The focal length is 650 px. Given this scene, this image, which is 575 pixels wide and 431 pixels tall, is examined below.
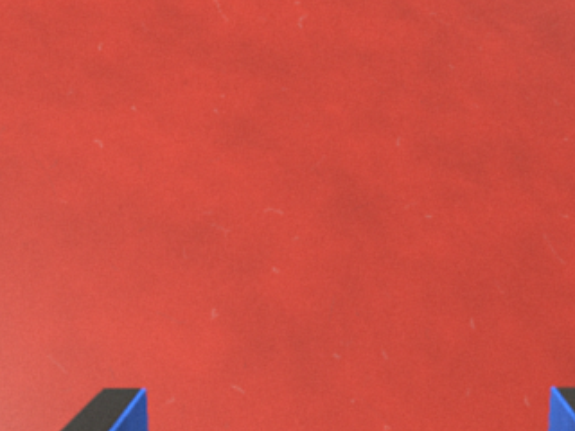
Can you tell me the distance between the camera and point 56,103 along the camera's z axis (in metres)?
0.38

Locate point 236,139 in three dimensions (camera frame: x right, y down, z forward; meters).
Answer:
(-0.030, -0.045, 0.395)

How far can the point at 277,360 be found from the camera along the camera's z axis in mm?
321

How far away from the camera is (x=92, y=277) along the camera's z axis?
326mm

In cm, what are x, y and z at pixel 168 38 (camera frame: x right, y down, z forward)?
(-7.5, -11.3, 42.9)

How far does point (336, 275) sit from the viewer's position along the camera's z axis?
1.169 feet

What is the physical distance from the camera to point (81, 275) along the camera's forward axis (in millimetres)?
325

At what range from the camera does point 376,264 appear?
36.6 cm

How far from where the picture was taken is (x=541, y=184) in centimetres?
43.6

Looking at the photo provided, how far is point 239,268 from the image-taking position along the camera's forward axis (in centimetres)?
34.6

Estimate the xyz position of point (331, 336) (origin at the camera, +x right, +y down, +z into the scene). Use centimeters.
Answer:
(2.3, 6.3, 33.5)

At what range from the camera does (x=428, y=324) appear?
13.84 inches

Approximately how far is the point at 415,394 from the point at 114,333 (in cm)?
15.1
